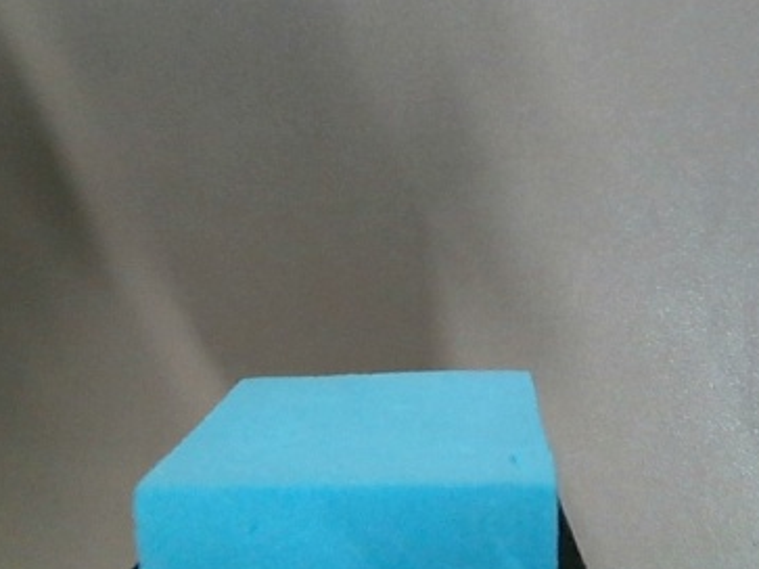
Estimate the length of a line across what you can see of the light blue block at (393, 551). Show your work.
Physical size ≈ 5.8 cm
Endpoints: (139, 551), (555, 551)
Size in pixels = 555 − 139 = 416 px
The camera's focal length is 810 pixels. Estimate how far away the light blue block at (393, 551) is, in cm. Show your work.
Depth = focal length × physical size / size in pixels = 810 × 5.8 / 416 = 11.3 cm
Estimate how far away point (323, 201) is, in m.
0.24
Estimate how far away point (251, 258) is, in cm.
24.3
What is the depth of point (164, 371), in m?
0.25
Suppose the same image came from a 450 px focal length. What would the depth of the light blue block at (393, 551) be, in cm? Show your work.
Depth = focal length × physical size / size in pixels = 450 × 5.8 / 416 = 6.3 cm
